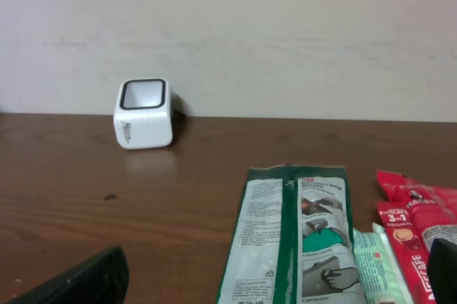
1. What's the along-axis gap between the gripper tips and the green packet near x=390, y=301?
10 cm
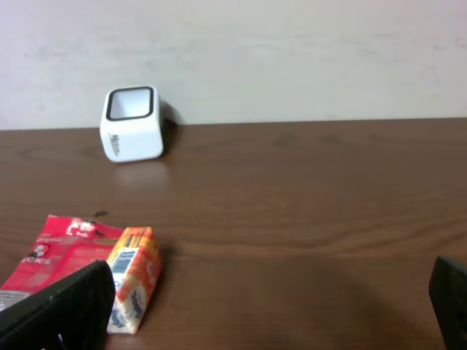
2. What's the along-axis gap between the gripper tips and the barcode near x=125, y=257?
13 cm
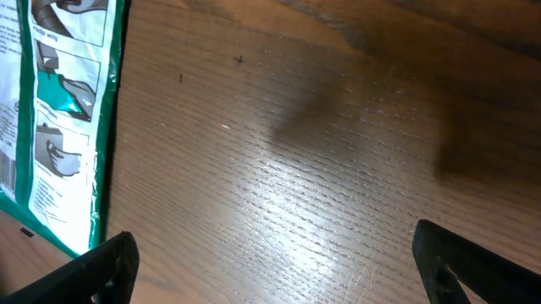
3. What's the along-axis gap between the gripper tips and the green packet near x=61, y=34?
10 cm
